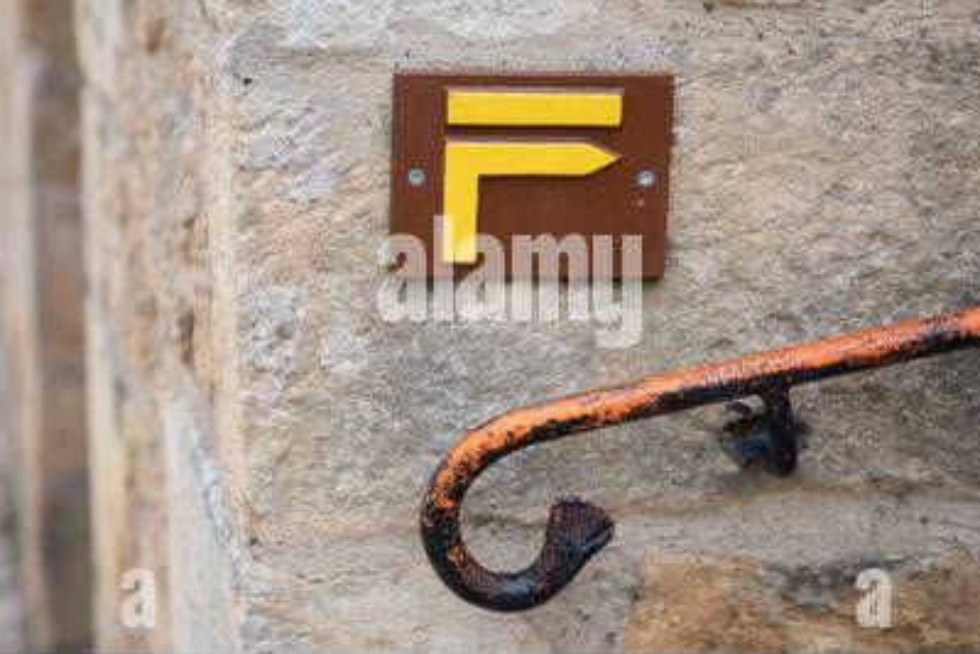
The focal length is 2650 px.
Please compute the straight-line distance between the brown metal sign @ (532, 172) and the limestone block @ (814, 611). Say it as you would aloud.

One foot

Can the hand, opened 1.2 feet, get around the brown metal sign @ (532, 172)? Answer yes or no.

Yes

If I'm looking through this camera, how far away is the brown metal sign @ (532, 172)? Say it as you would aloud.

Five feet

